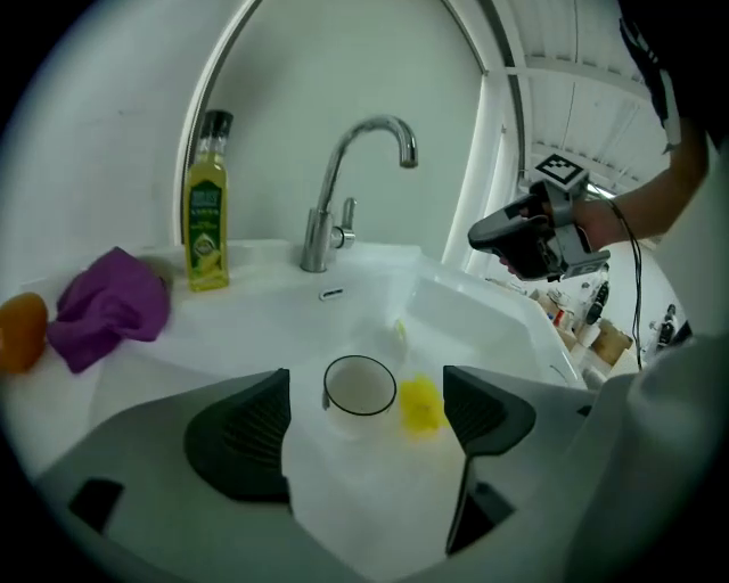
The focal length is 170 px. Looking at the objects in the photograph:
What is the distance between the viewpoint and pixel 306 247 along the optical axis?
276 millimetres

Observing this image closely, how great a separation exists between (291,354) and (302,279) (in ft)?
0.39

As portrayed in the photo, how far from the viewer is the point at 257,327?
0.20 meters

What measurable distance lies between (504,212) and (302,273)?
0.32 meters

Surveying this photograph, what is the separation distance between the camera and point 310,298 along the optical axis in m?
0.25

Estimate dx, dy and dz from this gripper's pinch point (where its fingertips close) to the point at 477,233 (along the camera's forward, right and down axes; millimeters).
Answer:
(105, 150, -134)

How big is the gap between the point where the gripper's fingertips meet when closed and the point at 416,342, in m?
0.33

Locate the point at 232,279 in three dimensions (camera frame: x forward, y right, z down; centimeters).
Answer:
(20.1, -18.4, -1.4)

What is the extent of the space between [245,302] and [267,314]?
34mm

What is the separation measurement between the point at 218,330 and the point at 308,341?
0.14 metres

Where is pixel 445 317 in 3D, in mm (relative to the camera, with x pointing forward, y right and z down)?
(438, 213, 74)

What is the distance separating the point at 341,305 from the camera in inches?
11.99

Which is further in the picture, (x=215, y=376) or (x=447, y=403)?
(x=215, y=376)

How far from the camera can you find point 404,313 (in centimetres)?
47.7

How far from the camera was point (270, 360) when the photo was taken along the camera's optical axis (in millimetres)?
218

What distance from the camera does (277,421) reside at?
81 millimetres

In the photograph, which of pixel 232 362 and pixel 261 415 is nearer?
pixel 261 415

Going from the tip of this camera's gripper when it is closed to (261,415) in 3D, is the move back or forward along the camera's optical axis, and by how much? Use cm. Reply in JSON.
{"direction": "back", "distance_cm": 4.3}

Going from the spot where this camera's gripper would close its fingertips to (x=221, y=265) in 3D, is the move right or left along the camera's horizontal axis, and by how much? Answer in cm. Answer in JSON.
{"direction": "left", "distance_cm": 18.0}

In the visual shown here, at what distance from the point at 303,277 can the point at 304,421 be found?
216 millimetres

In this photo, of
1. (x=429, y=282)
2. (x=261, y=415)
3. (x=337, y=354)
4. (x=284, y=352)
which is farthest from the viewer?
(x=429, y=282)

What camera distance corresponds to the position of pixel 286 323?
9.08 inches

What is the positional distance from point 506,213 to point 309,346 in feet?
1.18

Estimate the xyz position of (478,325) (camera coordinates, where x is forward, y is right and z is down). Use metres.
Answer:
(0.399, 0.292, 0.092)

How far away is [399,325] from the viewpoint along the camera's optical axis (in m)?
0.44

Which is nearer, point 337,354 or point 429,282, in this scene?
point 337,354

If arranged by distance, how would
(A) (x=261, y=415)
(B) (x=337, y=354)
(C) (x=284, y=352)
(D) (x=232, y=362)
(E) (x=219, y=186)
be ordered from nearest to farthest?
(A) (x=261, y=415), (E) (x=219, y=186), (D) (x=232, y=362), (C) (x=284, y=352), (B) (x=337, y=354)
